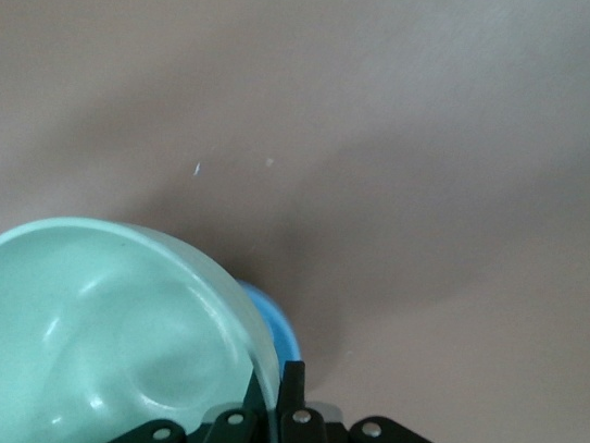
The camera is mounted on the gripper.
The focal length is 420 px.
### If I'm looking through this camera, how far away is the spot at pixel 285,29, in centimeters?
30.9

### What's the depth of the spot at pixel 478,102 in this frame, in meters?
0.301

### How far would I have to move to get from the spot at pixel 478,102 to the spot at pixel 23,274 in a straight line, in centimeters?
29.5

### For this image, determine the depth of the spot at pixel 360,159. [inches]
12.5

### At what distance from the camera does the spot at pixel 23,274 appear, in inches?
6.6

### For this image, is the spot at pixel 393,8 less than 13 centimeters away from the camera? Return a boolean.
false

